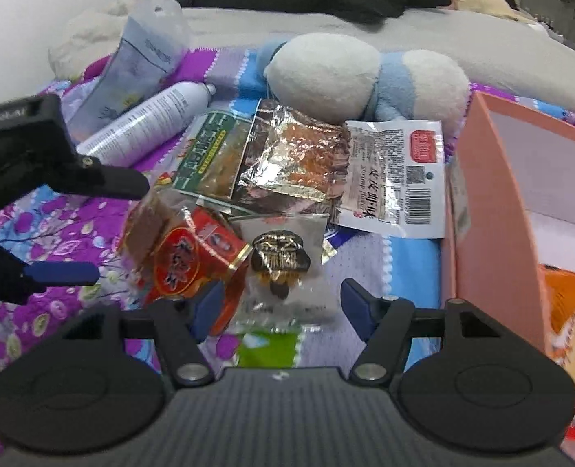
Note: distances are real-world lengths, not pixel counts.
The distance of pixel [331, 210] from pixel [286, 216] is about 3.9cm.
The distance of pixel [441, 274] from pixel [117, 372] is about 23.1cm.
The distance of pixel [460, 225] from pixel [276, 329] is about 15.4cm.
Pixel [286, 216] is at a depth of 23.2cm.
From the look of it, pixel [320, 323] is 20.6cm from the camera.
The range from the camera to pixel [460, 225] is 20.2cm.
